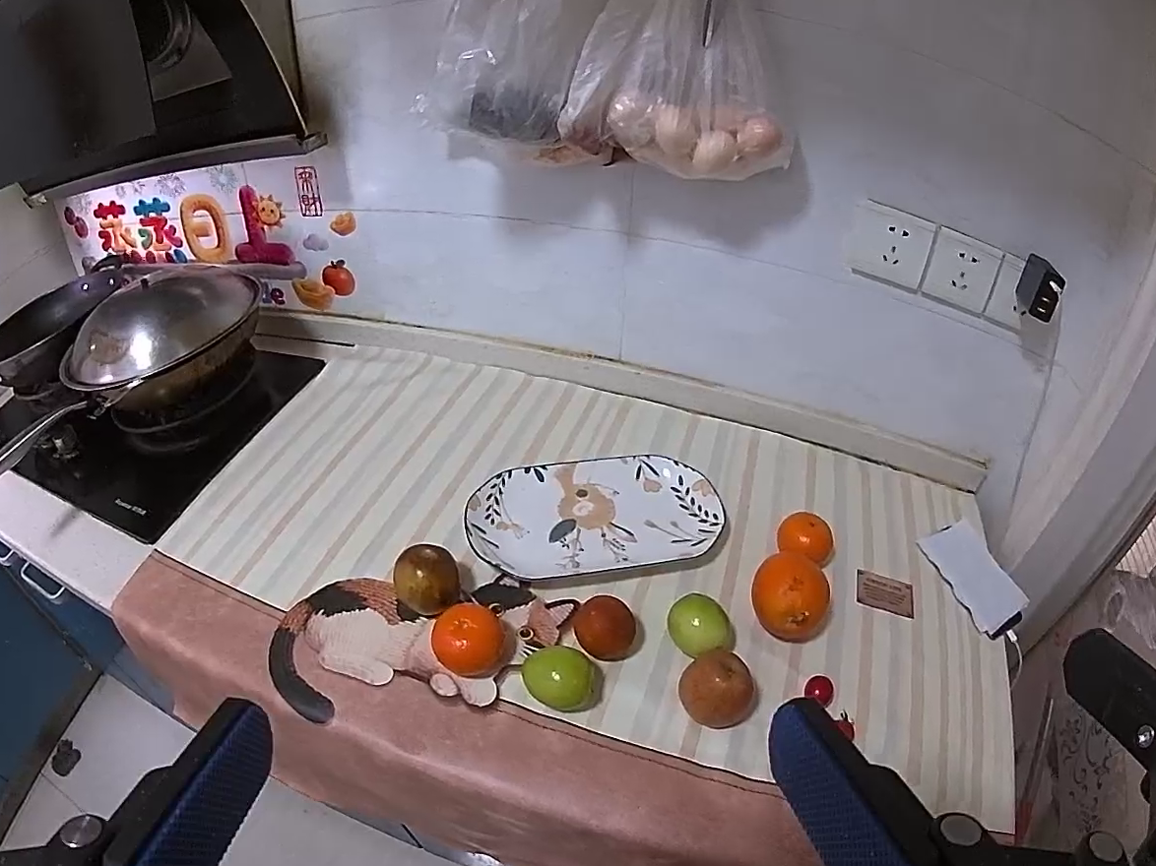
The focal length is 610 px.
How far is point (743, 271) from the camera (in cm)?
63.2
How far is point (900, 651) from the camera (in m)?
0.526
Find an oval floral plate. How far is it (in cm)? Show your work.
Pixel: (610, 511)
Edges: (466, 531), (721, 500)
Size in pixels = √((721 − 466)² + (531 − 500)²) = 257 px
Actual size ≈ 27.8 cm
Distance = focal length × actual size ÷ size in pixels = 610 × 27.8 ÷ 257 = 66.0 cm
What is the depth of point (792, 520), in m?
0.598
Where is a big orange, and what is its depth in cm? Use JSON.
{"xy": [791, 595], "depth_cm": 50.5}
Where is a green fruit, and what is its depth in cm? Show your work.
Pixel: (698, 627)
Edges: (668, 632), (727, 617)
Size in pixels = √((727 − 668)² + (632 − 617)²) = 61 px
Actual size ≈ 5.5 cm
Distance = focal length × actual size ÷ size in pixels = 610 × 5.5 ÷ 61 = 55.0 cm
